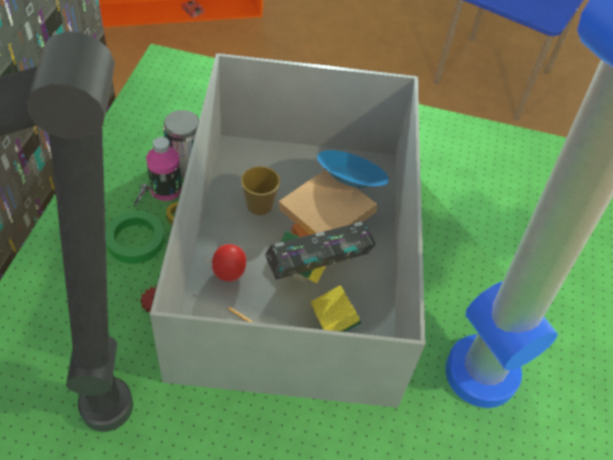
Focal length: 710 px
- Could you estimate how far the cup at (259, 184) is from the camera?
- Depth: 1.44 meters.
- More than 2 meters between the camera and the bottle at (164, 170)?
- no
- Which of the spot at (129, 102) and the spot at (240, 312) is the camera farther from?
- The spot at (129, 102), it's more distant.
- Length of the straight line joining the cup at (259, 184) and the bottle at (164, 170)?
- Approximately 0.19 meters.
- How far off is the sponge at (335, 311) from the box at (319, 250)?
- Close to 0.11 meters.
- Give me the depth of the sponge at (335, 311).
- I'd say 1.23 meters.
